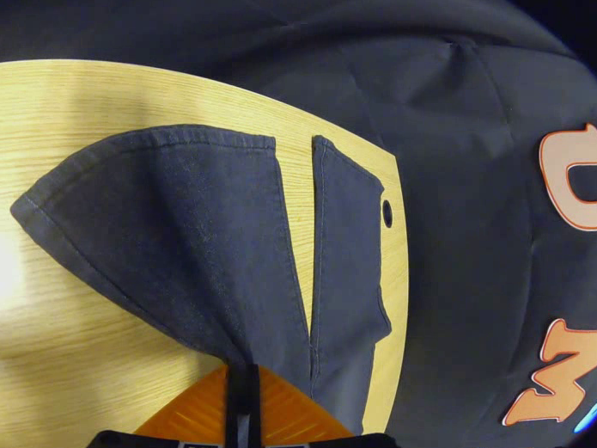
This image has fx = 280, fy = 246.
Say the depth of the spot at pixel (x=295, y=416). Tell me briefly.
The spot at pixel (x=295, y=416) sits 7.8 centimetres from the camera.

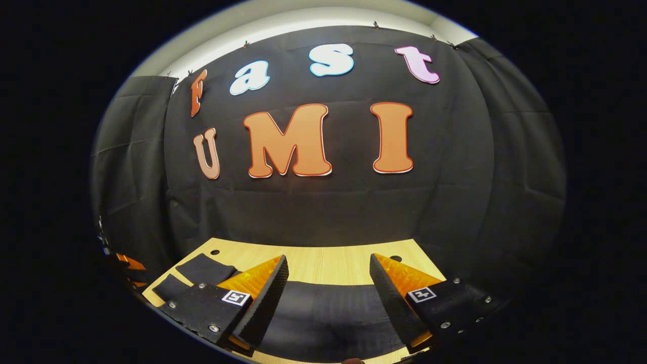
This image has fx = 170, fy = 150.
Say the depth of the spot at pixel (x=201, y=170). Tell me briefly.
The spot at pixel (x=201, y=170) sits 71.0 centimetres from the camera.

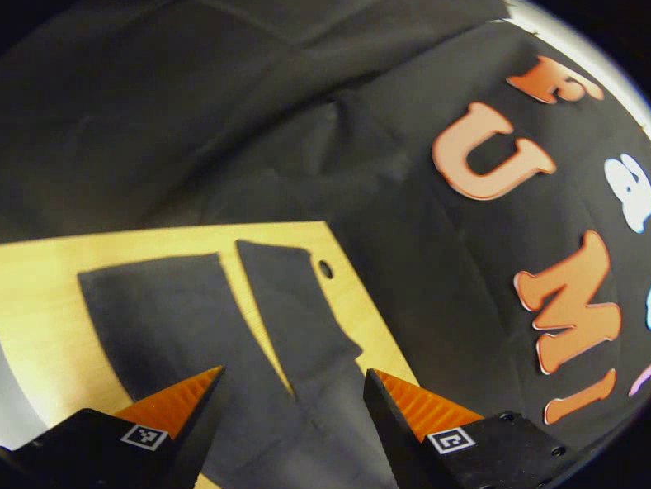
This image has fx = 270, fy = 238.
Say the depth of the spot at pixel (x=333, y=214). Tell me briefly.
The spot at pixel (x=333, y=214) sits 94.8 centimetres from the camera.

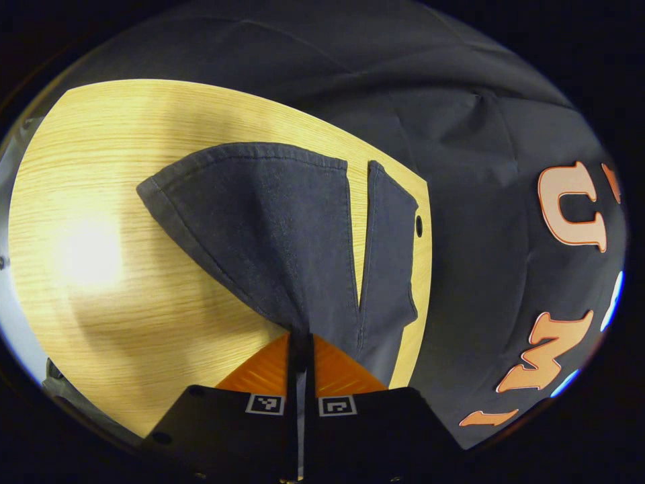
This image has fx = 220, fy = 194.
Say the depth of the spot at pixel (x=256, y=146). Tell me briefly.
The spot at pixel (x=256, y=146) sits 16.1 centimetres from the camera.

